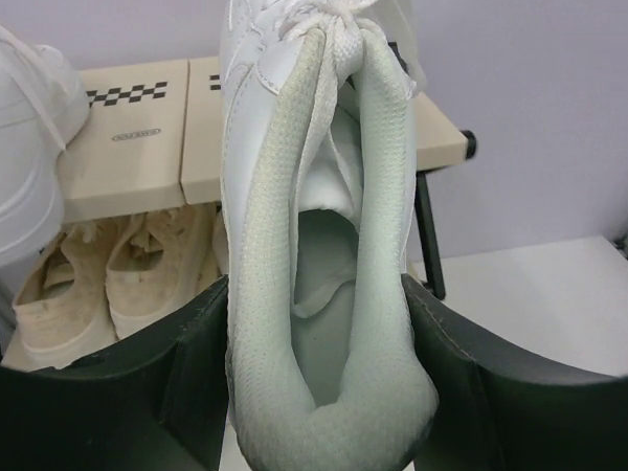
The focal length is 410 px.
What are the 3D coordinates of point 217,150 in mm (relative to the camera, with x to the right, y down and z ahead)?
(-80, -70, 336)

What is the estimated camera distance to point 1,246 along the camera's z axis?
0.758 feet

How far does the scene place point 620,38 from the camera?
557 mm

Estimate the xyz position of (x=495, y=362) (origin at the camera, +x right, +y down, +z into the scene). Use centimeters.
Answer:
(3.2, 2.2, 7.2)

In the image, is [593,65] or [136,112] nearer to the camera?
[136,112]

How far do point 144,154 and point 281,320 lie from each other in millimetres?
280

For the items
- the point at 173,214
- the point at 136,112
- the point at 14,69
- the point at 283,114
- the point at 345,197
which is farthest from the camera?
the point at 173,214

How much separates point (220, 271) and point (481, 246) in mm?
543

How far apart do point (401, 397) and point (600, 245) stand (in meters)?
0.936

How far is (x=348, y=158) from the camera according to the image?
0.450ft

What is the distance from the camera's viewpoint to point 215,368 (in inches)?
4.28

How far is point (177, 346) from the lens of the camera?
0.084 metres

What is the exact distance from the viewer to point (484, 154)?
0.659 meters

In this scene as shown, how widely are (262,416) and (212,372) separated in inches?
0.77

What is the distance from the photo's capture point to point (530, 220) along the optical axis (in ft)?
2.579

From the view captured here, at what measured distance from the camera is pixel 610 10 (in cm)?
52.9

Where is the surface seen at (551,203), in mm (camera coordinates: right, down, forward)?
(446, -60, 763)

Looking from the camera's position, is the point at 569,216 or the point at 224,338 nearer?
the point at 224,338

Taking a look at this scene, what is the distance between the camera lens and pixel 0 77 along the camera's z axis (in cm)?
23.9

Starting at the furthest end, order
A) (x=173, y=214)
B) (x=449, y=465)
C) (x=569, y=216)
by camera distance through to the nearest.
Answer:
(x=569, y=216), (x=173, y=214), (x=449, y=465)

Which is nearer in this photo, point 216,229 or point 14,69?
point 14,69

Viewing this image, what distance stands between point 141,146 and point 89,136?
0.186ft

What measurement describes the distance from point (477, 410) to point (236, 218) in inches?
3.00
